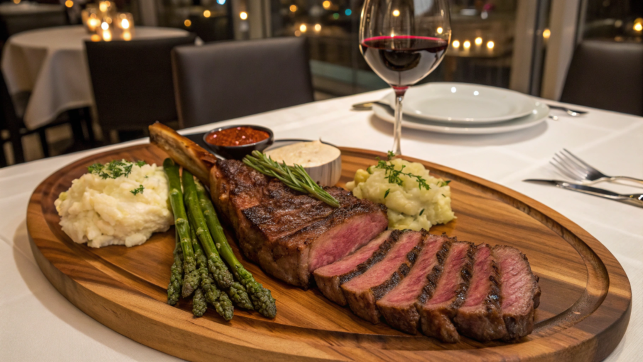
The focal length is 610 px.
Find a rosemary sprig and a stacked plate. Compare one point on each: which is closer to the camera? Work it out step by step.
Rosemary sprig: pixel (289, 176), depth: about 61.7 cm
Stacked plate: pixel (464, 109), depth: about 95.4 cm
Depths: 61.7 < 95.4
Answer: rosemary sprig
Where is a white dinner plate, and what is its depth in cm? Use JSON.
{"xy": [466, 128], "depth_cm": 85.3}
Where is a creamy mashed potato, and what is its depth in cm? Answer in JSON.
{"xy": [116, 207], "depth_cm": 57.9}
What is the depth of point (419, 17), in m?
0.660
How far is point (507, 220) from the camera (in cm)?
61.9
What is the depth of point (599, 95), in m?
1.196
